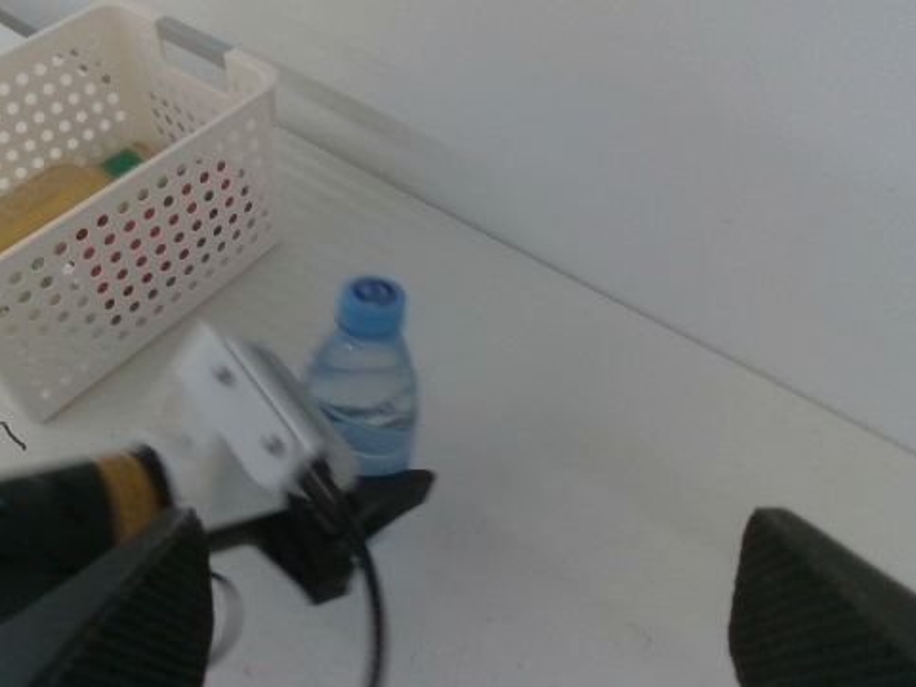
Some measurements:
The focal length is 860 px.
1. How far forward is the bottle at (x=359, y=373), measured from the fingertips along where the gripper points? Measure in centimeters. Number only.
23.9
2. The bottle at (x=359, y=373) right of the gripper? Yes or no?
no
